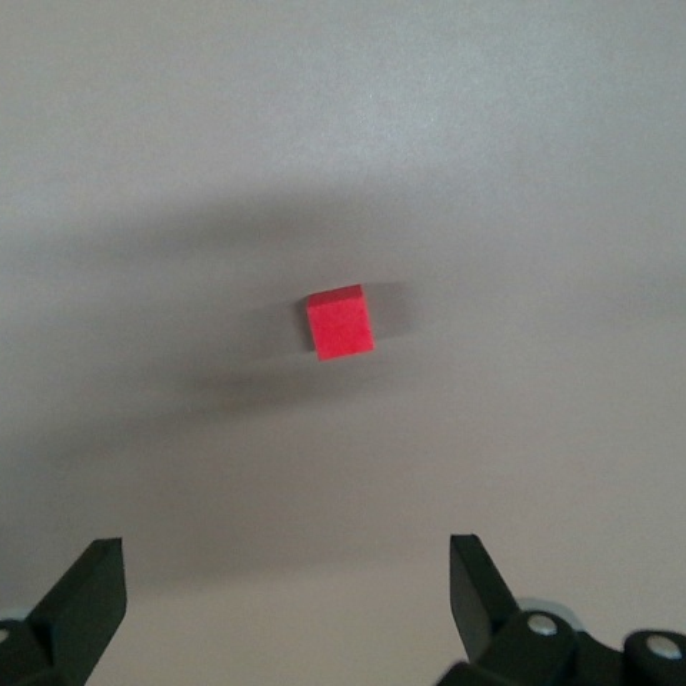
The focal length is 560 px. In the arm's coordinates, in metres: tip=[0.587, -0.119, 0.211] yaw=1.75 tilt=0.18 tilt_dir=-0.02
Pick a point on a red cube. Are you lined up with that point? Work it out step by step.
Red cube: at (339, 320)
Spot straight below the gripper: (314, 354)
Error right in the picture ≈ 0.015 m
Error up in the picture ≈ 0.021 m
Picture right, in the arm's axes = (cos(yaw), sin(yaw)) = (cos(1.75), sin(1.75)) = (-0.178, 0.984)
Picture up, in the arm's axes = (-sin(yaw), cos(yaw)) = (-0.984, -0.178)
Move = error right · picture right + error up · picture up = 0.015 · (-0.178, 0.984) + 0.021 · (-0.984, -0.178) = (-0.023, 0.011) m
Target = tip + move = (0.587, -0.119) + (-0.023, 0.011) = (0.564, -0.108) m
Distance to move = √((-0.023)² + 0.011²) = 0.025 m
Lined up (within 0.02 m)? 0.025 ≥ 0.02, so no
